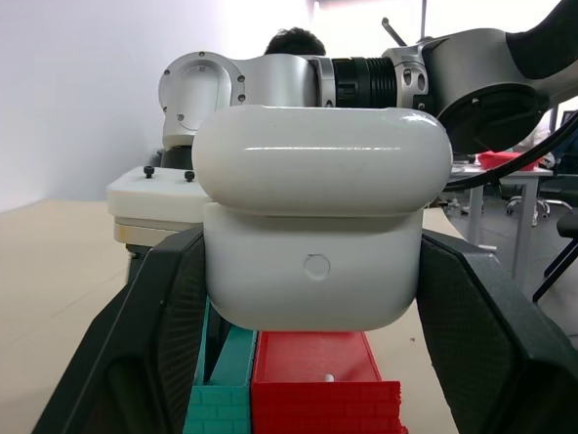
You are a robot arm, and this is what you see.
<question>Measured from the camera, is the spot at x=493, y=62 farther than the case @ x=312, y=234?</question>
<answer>Yes</answer>
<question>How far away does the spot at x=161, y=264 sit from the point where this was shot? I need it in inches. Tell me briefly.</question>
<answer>The camera sees the spot at x=161, y=264 at a depth of 2.9 in.</answer>
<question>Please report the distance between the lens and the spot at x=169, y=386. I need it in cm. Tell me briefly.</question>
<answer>The spot at x=169, y=386 is at a depth of 6.5 cm.</answer>
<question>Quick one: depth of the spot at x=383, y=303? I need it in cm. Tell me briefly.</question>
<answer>From where the picture was taken, the spot at x=383, y=303 is about 8.5 cm away.</answer>
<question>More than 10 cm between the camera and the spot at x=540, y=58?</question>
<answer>Yes</answer>
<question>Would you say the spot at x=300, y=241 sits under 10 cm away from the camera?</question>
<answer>Yes</answer>
